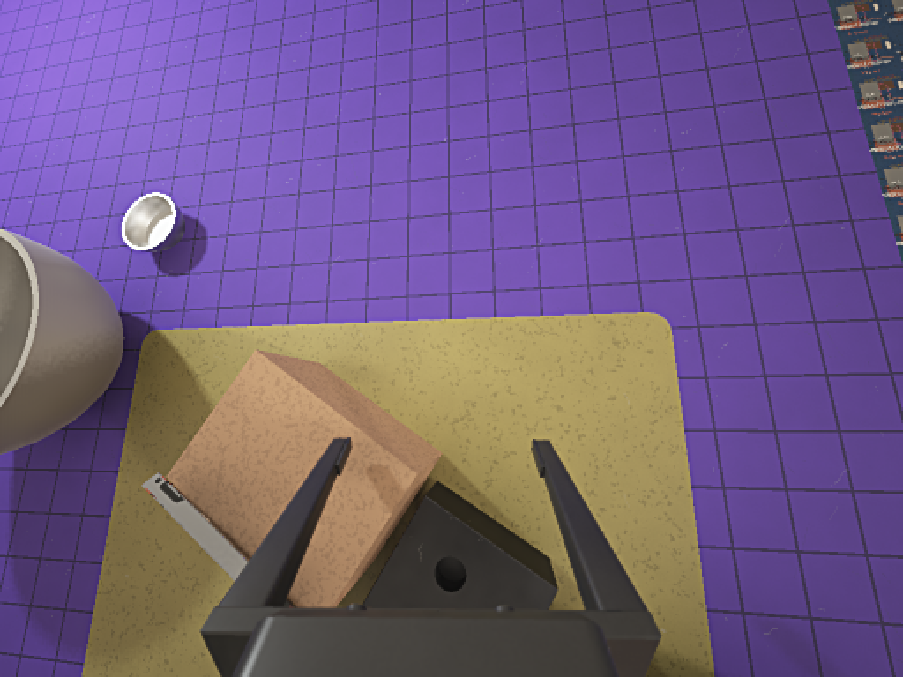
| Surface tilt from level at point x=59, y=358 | 86 deg |
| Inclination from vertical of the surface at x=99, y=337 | 20 deg |
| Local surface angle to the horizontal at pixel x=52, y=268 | 86 deg |
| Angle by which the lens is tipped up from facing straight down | 14 deg |
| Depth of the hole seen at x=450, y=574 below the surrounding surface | 1 cm |
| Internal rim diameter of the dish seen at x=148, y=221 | 5 cm |
